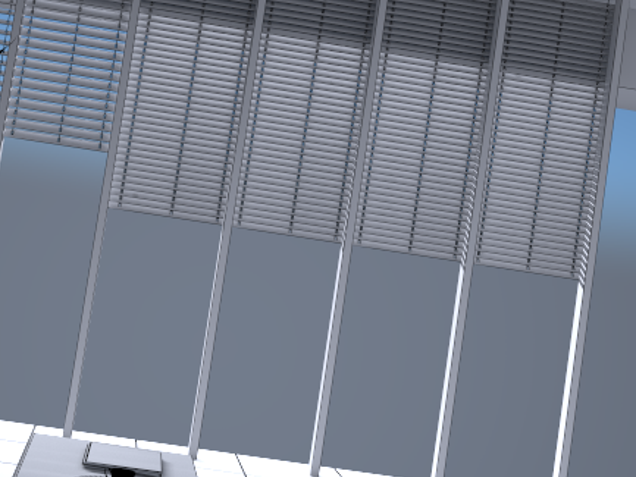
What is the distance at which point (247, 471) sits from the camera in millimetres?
7368

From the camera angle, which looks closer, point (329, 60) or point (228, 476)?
point (228, 476)

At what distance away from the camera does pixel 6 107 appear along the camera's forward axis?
7275mm

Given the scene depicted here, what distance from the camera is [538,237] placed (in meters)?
7.87

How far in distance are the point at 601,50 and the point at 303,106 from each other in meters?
1.85

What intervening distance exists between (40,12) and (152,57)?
2.32 ft

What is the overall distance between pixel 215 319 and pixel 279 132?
116 centimetres

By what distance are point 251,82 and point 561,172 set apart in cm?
195

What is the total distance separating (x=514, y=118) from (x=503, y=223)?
64cm

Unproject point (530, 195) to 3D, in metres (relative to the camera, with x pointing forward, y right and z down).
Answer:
(7.86, 1.26, -0.26)

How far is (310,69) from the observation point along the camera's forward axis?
7661 mm

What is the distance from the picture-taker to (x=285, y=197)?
7642 mm

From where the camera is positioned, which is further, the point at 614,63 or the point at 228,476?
the point at 614,63

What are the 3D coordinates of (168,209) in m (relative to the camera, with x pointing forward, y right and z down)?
(7.53, -0.88, -0.17)

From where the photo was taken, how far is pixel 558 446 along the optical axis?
309 inches

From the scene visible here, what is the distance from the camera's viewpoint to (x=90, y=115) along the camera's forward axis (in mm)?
7465

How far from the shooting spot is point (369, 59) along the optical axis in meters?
7.63

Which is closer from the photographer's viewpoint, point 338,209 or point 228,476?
point 228,476

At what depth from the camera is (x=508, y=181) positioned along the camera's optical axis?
786 centimetres

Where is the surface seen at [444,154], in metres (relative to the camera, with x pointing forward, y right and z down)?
(7.78, 0.75, -0.50)

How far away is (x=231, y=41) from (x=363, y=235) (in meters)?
1.39
